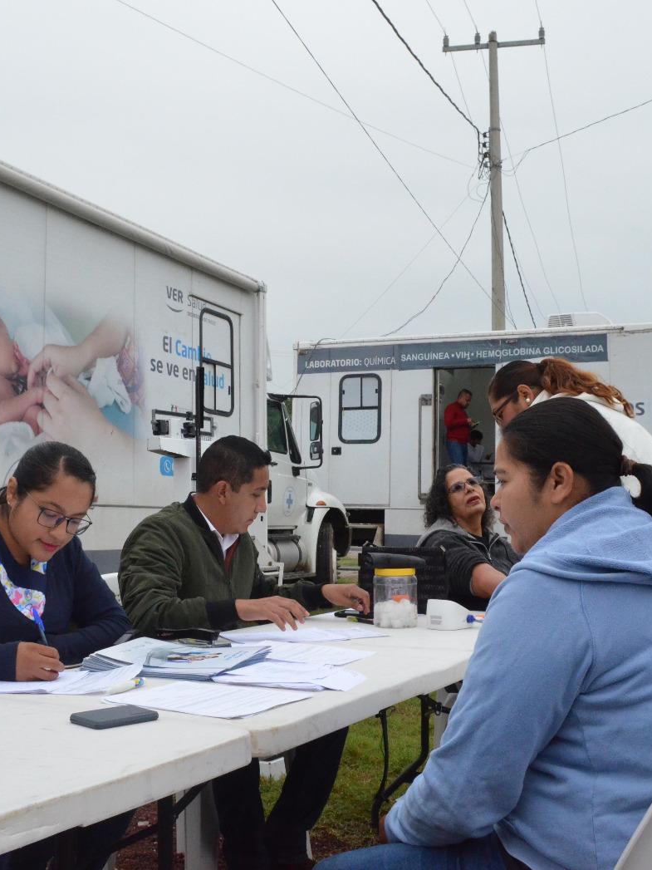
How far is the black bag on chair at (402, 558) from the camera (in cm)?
378.9
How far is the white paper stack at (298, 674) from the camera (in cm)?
217.8
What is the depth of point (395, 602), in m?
3.424
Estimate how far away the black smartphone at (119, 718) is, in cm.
171.2
